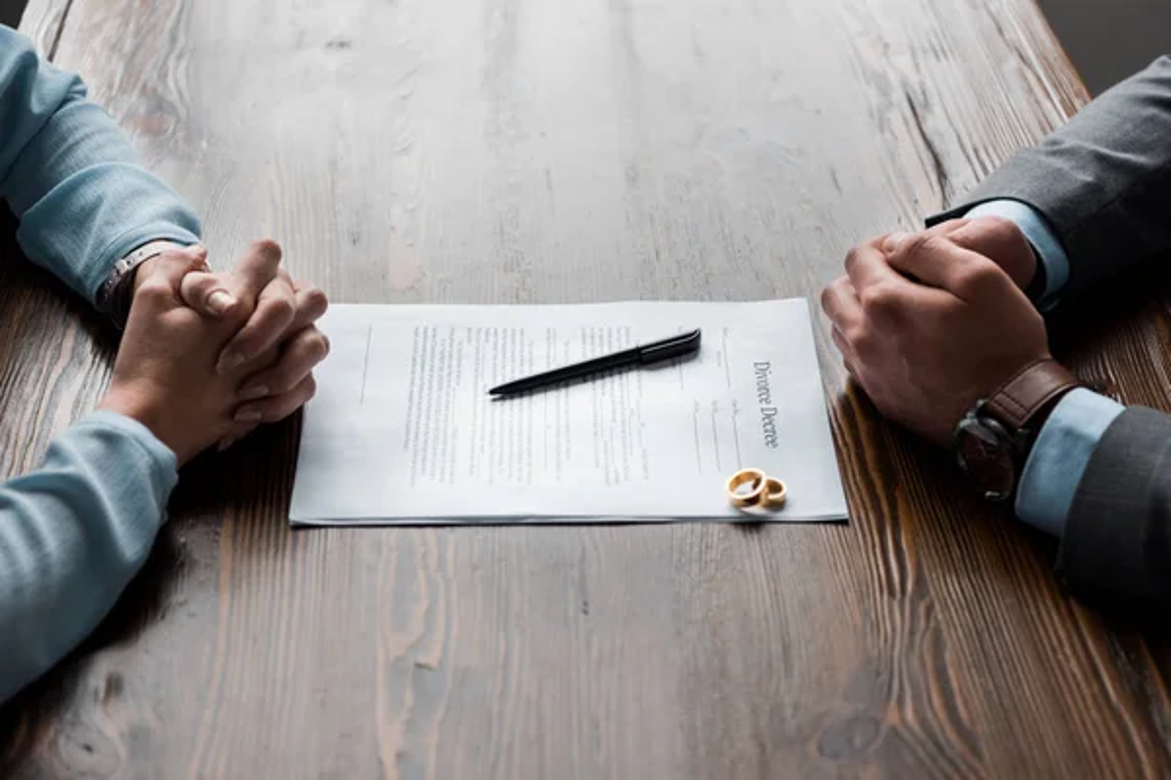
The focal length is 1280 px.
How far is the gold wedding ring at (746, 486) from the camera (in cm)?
87.9
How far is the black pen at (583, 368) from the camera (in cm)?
97.4
